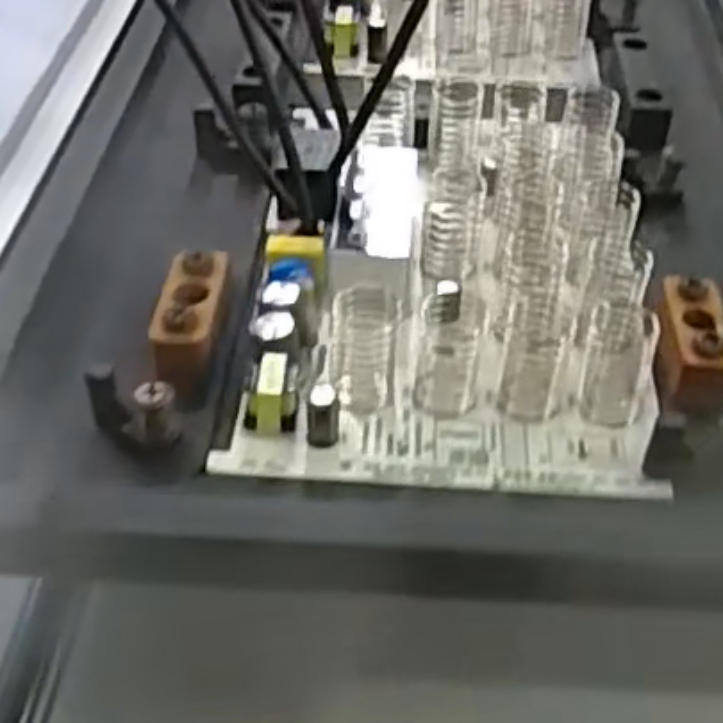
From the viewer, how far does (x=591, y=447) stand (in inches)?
8.17

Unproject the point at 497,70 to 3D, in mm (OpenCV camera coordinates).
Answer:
(43, -93, 324)

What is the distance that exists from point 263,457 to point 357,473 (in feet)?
0.063

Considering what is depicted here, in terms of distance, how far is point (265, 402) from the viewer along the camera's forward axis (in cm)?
21.1

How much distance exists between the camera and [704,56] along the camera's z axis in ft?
1.062

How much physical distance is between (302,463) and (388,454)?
1.7 centimetres

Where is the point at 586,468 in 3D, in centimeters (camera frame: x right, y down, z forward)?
(4.5, 2.1, 20.4)

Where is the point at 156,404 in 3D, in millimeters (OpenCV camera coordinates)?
(-38, 8, 198)

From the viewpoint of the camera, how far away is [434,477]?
0.202 metres

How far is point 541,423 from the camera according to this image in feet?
0.696

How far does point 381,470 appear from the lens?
203mm

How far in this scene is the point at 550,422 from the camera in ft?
0.696

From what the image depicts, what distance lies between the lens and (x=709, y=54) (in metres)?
0.325

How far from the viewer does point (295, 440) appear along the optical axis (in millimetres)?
209
